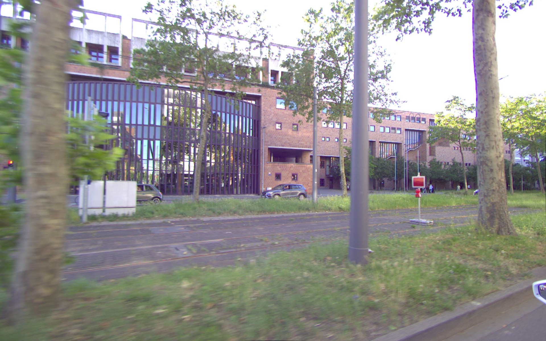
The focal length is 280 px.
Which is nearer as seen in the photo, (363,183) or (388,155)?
(363,183)

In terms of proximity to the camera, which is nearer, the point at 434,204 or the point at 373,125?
the point at 434,204

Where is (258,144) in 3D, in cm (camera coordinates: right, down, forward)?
(-217, -364, 3761)

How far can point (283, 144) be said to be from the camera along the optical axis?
3815 cm

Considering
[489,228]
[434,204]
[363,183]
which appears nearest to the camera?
[363,183]

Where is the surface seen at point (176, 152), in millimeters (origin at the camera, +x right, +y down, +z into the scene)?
(-10889, -2132, 30844)

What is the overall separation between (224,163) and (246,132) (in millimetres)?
5232

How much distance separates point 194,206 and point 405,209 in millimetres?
11704

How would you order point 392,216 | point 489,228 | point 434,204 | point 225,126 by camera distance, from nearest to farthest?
point 489,228, point 392,216, point 434,204, point 225,126

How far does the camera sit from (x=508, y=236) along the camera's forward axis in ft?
20.1

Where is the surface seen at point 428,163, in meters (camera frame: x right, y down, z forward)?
(42.63, -2.41, 78.06)

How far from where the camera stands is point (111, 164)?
10.2 feet

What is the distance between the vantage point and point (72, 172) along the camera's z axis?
288 centimetres

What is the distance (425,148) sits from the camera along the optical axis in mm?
78024

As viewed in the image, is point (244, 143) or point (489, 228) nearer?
point (489, 228)

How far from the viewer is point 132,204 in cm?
1214

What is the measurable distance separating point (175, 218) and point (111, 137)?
28.3 ft

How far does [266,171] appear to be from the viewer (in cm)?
3731

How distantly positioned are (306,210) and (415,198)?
10.2 meters

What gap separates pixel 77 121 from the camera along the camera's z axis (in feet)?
10.5

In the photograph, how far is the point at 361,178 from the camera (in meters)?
4.57

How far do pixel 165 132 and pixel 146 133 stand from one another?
1.89 m

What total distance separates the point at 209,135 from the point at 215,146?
4.65 ft
